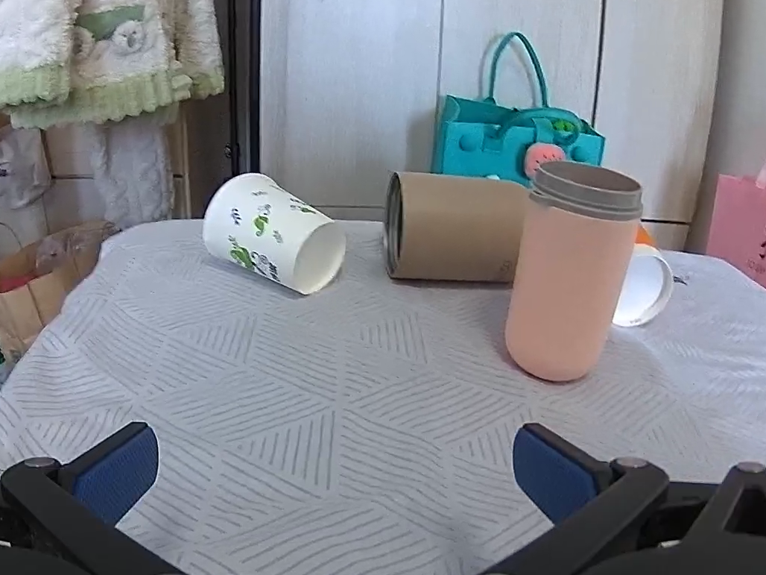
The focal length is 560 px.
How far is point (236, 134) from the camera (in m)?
1.160
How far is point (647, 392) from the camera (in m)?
0.282
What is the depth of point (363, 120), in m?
1.035
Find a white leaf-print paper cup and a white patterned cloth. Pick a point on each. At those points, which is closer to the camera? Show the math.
White leaf-print paper cup: pixel (262, 229), depth ~ 35.8 cm
White patterned cloth: pixel (337, 431), depth ~ 25.4 cm
Depths: 25.4 < 35.8
Closer to the camera: white patterned cloth
